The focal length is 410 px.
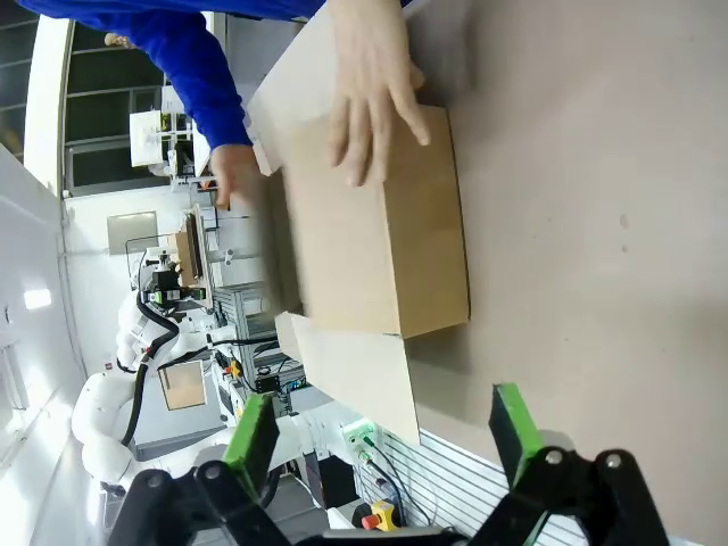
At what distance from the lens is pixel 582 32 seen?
27.5cm

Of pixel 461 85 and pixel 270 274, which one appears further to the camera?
pixel 270 274

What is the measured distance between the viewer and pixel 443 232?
0.438 metres

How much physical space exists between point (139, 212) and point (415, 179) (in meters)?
6.257

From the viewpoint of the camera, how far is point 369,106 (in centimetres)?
35.8

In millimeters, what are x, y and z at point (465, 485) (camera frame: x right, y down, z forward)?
(197, 394, 727)

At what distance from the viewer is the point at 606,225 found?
0.303m

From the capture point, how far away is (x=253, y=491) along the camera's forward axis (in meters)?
0.107

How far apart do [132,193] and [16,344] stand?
11.179 feet

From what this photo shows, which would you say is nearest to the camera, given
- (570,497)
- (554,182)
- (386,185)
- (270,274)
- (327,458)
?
(570,497)

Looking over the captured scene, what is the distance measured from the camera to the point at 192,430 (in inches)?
215.39

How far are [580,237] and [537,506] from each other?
0.304 metres

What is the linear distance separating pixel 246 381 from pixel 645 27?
243.4cm

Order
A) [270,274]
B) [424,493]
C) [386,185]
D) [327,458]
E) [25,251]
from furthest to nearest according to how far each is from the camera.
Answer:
[25,251], [327,458], [424,493], [270,274], [386,185]

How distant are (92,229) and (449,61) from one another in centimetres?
630.1

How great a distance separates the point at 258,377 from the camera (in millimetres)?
2362

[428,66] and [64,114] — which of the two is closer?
[428,66]

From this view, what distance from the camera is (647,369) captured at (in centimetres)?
28.2

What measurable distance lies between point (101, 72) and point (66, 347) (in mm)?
4279

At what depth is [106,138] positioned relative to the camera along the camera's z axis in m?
5.219

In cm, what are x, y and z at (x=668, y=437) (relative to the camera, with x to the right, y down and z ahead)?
(25.5, 12.9, 26.4)

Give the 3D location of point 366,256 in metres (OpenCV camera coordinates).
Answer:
(0.002, -0.028, 0.424)
